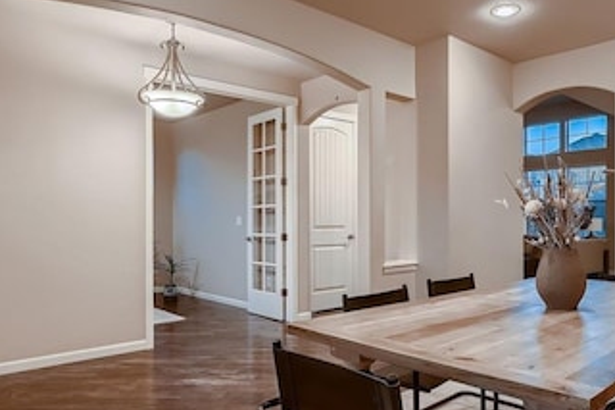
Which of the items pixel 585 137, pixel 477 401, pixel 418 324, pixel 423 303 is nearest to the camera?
pixel 418 324

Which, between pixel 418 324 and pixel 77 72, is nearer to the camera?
pixel 418 324

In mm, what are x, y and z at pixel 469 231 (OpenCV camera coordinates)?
(1432, 238, 4121)

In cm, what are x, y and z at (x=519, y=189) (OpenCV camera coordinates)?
(97, -7, 213)

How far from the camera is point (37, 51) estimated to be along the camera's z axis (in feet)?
13.4

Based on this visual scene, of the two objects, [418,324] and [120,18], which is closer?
[418,324]

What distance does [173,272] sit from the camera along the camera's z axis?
7.64 metres

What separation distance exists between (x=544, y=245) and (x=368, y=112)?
230 cm

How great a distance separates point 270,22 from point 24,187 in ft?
7.40

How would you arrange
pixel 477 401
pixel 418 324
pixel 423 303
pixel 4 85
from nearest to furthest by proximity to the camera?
pixel 418 324 → pixel 423 303 → pixel 477 401 → pixel 4 85

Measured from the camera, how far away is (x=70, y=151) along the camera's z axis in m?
4.19

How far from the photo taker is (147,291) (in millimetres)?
4463

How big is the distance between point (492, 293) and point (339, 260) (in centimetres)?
361

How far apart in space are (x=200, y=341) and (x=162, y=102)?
85.8 inches

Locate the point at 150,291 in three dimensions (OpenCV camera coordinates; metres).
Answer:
(-1.33, 0.77, 4.51)

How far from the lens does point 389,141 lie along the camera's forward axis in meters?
4.56

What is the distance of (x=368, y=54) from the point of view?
3.97 meters

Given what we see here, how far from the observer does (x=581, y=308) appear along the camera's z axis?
198cm

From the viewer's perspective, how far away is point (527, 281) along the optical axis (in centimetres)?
286

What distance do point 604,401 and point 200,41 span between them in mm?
4158

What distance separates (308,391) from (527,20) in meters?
3.42

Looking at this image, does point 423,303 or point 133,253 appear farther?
point 133,253

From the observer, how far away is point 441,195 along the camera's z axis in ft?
13.2
